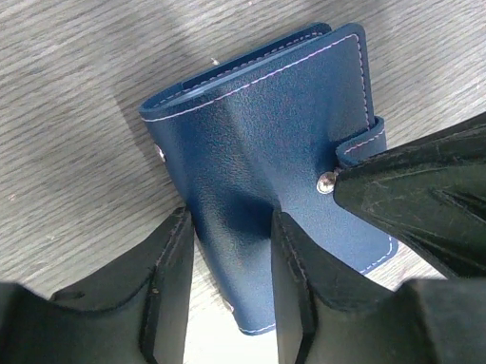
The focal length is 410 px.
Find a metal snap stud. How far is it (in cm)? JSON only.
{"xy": [324, 186], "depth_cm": 15.3}
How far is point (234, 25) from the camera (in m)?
0.136
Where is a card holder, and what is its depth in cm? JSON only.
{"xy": [268, 121], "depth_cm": 13.3}
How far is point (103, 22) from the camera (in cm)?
12.0
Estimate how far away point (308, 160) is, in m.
0.147
